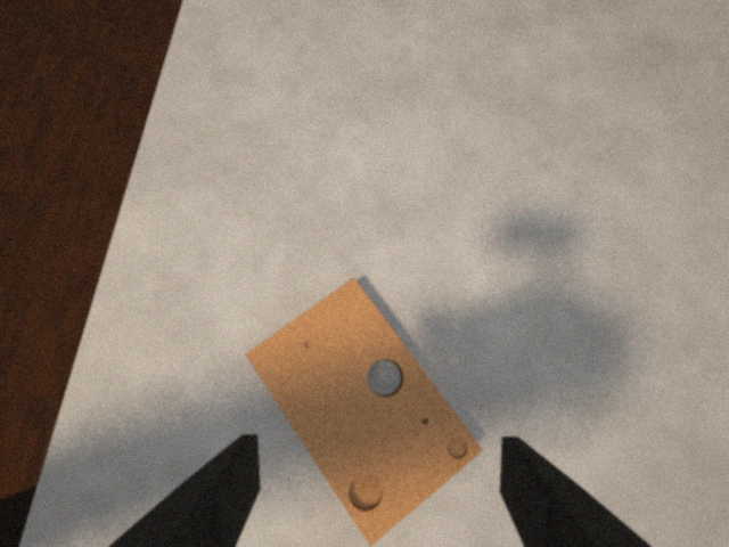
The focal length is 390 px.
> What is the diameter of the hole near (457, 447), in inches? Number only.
0.6
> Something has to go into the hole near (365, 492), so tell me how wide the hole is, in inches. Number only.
1.0
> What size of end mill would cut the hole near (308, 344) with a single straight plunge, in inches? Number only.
0.3
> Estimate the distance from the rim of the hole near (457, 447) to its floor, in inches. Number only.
0.2
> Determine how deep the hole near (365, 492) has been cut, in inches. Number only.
0.4
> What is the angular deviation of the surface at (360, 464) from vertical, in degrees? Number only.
90
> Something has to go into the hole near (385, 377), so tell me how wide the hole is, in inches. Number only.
1.1
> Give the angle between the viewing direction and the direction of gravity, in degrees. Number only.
14
